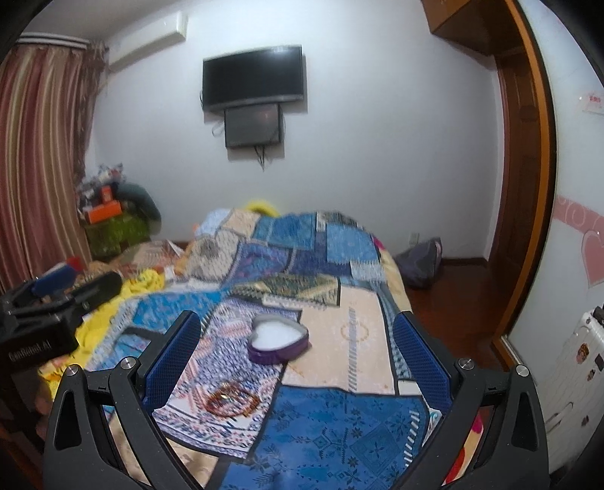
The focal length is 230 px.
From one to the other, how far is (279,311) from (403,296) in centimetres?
46.7

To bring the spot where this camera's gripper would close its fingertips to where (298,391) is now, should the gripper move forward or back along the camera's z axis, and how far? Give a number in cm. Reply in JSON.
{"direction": "forward", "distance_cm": 13.6}

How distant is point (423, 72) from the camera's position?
1.16 m

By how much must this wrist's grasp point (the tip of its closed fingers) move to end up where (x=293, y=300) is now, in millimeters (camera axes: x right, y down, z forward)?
(-3, 70, 351)

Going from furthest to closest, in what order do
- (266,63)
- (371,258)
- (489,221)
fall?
(489,221)
(266,63)
(371,258)

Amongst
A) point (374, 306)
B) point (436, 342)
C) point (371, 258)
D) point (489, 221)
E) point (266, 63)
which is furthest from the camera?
point (489, 221)

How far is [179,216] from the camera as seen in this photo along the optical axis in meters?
1.75

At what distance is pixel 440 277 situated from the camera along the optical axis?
63.53 inches

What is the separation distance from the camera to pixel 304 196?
5.369 ft

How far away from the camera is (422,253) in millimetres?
1458

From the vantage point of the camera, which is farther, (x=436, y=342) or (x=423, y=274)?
(x=423, y=274)

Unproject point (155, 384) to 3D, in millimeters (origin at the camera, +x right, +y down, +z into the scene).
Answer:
(-51, 50, 64)

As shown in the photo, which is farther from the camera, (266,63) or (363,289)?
(266,63)

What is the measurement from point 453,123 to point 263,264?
176.1 cm

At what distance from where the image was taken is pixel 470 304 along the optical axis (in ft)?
4.18

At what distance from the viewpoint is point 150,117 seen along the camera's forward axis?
4.691ft

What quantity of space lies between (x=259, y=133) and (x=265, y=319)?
1.36 m

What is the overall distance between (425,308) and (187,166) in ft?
6.51

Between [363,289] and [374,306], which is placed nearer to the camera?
[374,306]

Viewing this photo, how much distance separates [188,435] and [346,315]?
0.35 meters

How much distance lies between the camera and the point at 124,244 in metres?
1.23

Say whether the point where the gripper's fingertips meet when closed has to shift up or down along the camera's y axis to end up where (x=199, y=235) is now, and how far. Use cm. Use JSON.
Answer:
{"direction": "up", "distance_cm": 9.3}

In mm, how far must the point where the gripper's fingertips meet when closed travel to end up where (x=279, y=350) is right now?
222

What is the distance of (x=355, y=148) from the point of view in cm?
146.8

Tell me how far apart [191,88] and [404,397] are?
2.03 meters

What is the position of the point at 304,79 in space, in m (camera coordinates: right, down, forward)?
(0.074, -1.172, 1.296)

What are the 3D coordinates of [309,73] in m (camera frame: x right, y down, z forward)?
(0.108, -1.218, 1.275)
